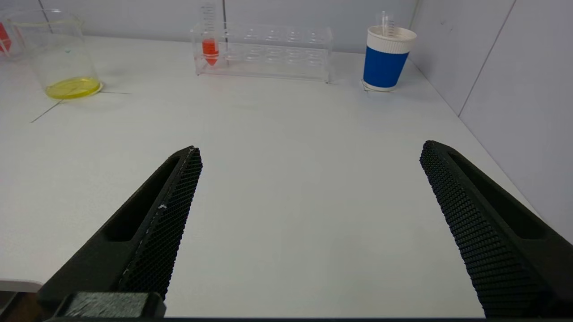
The distance between the lens and pixel [23, 287] is 22 centimeters.
From the lens, pixel [476, 221] is about 9 centimeters away.
The depth gap between pixel [8, 230] and the farther pixel [359, 34] is 40 centimeters.
